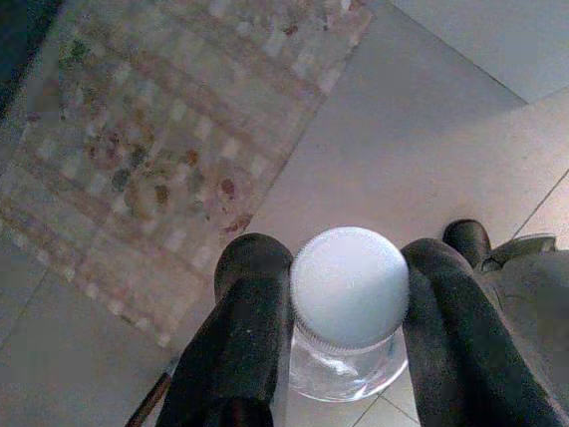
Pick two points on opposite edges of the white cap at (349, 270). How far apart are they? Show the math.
Actual span ≈ 2.6 cm
Edge pixels: (349, 227), (349, 348)
Span in the image = 348 − 227 = 121 px
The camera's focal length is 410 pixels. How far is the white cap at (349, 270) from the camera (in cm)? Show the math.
Depth = focal length × actual span / span in the image = 410 × 2.6 / 121 = 8.8 cm
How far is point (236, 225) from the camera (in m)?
0.67
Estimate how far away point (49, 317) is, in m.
0.75
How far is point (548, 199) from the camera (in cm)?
59.8
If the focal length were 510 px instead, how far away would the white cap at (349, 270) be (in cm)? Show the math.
Depth = focal length × actual span / span in the image = 510 × 2.6 / 121 = 11.0 cm
